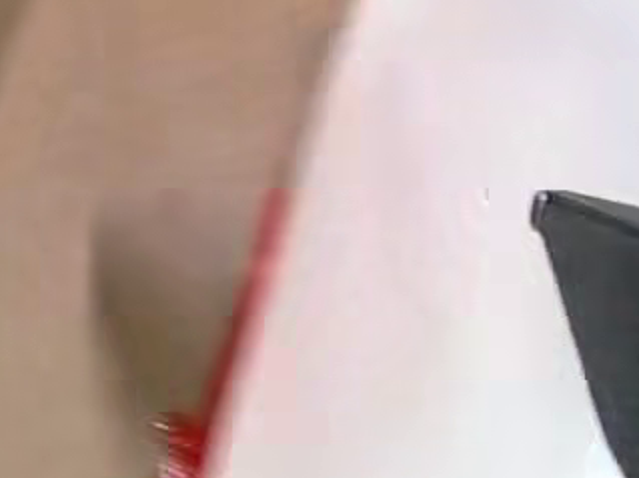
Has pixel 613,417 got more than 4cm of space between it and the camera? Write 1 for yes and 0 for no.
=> 1
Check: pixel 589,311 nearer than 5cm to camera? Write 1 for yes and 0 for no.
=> 0
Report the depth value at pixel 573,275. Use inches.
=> Looks like 4in.
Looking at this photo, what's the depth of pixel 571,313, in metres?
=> Its depth is about 0.10m.
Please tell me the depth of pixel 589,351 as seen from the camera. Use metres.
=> Roughly 0.09m from the viewpoint.
